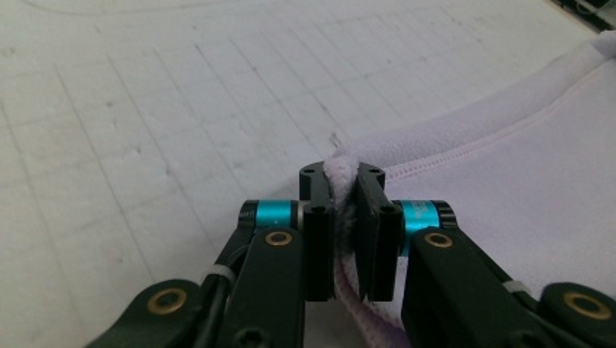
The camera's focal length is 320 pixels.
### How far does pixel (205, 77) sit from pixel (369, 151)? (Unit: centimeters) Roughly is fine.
About 8 cm, straight-line.

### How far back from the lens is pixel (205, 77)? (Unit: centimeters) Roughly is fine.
Its depth is about 15 cm.

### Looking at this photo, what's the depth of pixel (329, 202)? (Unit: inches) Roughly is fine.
Around 3 in.

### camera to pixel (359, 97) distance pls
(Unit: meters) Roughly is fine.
It's roughly 0.17 m from the lens.

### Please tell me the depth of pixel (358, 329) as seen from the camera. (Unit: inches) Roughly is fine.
About 3 in.

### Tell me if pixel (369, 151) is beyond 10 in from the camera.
No.

